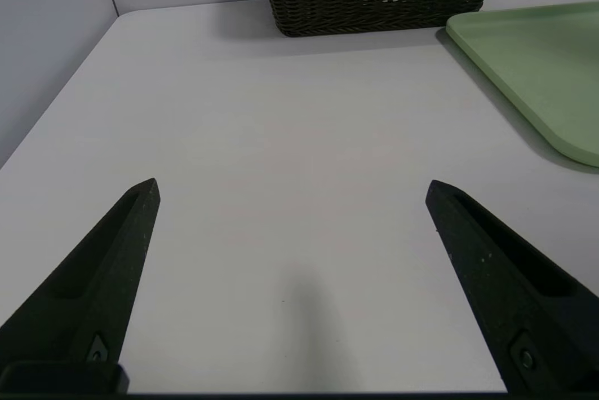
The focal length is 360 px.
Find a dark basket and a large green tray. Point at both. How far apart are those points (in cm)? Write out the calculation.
Dark basket: at (310, 14), depth ≈ 41.8 cm
Large green tray: at (546, 51), depth ≈ 35.9 cm
Difference across the image ≈ 23.7 cm
Depth difference = 41.8 − 35.9 = 5.9 cm
Total distance = √(difference across the image² + depth difference²) = √(23.7² + 5.9²) = 24.4 cm
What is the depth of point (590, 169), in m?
0.244
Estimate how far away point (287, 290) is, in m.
0.202
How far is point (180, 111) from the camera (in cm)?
34.7
